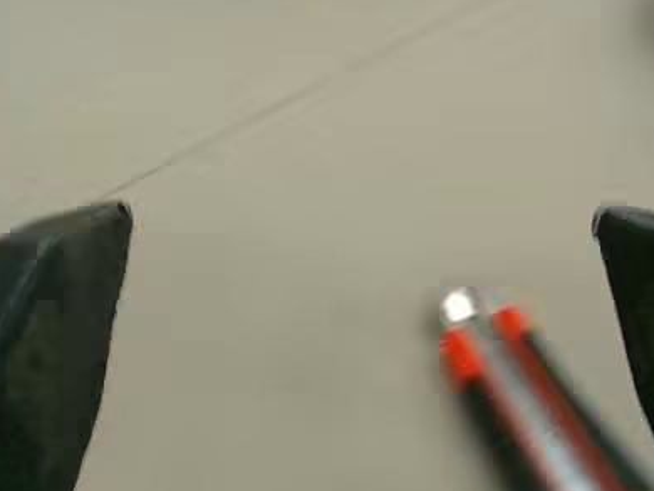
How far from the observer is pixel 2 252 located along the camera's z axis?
70 mm

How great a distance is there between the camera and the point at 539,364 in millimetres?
210

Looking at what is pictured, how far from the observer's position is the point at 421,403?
0.22m

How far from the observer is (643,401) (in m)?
0.09

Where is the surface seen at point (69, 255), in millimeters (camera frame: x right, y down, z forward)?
(-29, 1, 75)

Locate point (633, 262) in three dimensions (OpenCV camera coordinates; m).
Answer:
(0.042, 0.002, 0.089)

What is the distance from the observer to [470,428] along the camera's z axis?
0.21 metres

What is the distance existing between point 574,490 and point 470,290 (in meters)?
0.08

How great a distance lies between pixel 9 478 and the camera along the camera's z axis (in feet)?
0.20

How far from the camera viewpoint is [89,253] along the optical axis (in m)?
0.08

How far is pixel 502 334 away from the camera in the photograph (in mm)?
221

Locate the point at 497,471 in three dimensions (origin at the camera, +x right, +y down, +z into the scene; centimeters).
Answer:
(5.1, 6.7, 19.3)

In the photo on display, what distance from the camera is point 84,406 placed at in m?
0.08
